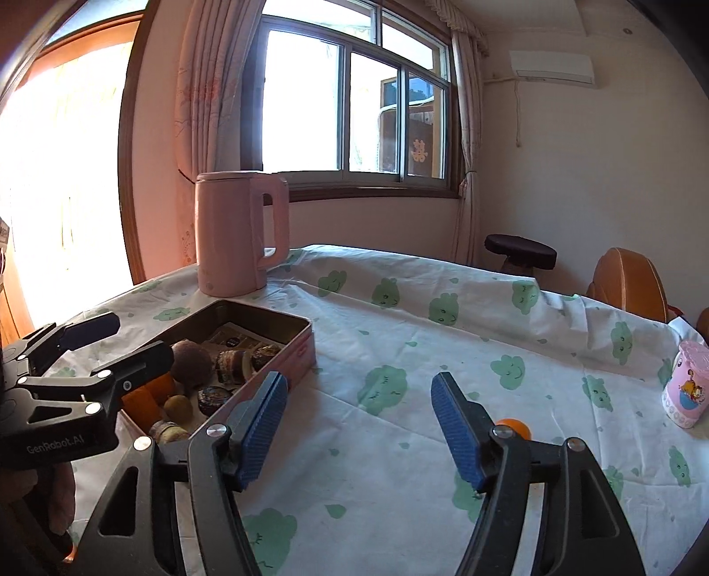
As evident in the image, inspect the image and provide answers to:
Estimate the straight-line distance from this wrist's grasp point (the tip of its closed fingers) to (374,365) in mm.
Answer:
162

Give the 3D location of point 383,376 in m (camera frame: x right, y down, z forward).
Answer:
(0.027, 0.073, 0.272)

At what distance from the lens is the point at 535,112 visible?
1.544 metres

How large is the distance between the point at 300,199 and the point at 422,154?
123.1 centimetres

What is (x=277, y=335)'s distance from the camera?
0.319m

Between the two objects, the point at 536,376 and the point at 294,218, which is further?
the point at 294,218

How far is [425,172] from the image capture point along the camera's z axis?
195.3 centimetres

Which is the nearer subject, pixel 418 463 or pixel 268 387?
pixel 268 387

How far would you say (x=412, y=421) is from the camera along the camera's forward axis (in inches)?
8.62

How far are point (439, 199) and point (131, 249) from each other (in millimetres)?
2061

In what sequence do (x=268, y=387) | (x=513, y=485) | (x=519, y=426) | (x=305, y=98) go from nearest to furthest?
(x=513, y=485), (x=268, y=387), (x=519, y=426), (x=305, y=98)

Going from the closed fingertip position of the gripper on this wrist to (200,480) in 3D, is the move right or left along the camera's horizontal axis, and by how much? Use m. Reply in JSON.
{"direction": "left", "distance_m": 0.041}

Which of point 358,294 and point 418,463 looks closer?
point 418,463

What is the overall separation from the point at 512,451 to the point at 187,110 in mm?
1204

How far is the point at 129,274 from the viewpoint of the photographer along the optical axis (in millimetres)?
849

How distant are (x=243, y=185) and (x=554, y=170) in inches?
96.48

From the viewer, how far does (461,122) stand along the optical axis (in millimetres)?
1779

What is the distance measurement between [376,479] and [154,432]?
0.174 meters

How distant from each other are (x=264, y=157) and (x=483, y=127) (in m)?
2.057

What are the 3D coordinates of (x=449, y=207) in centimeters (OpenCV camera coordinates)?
(77.6, -82.8, 210.1)

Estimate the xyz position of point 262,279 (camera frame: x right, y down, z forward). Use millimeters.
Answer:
(-176, -48, 481)

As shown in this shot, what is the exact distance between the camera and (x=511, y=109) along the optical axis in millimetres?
1688

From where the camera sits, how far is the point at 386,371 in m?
0.280

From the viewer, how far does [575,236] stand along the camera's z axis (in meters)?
1.703

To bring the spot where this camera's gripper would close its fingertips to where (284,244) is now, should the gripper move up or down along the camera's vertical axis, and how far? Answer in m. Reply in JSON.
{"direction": "up", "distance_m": 0.139}

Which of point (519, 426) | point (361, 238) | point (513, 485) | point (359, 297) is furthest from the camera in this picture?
point (361, 238)

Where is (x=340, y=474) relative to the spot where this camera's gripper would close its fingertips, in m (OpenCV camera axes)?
(-0.014, 0.088, 0.043)
